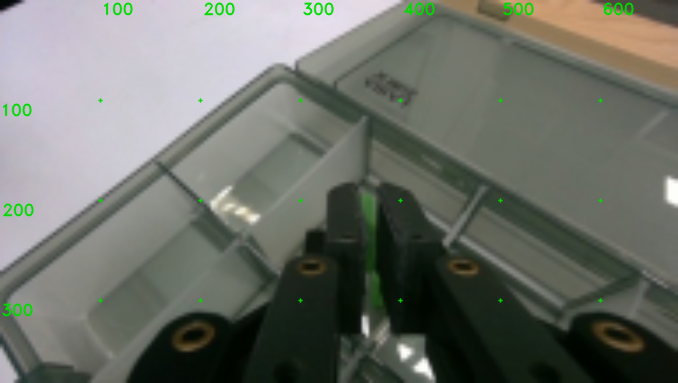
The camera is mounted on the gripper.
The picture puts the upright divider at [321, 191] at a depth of 13.2cm.
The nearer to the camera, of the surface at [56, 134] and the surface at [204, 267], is the surface at [204, 267].
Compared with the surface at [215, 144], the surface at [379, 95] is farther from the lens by 4.0cm.
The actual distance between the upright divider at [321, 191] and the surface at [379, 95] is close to 7.2cm.
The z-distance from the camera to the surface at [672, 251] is 13.6cm.
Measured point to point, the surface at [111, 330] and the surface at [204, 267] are 4.1cm apart.
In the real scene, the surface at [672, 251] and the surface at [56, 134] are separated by 29.9cm, point to point.
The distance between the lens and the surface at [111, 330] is 13.6cm.
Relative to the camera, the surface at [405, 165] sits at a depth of 16.5cm.
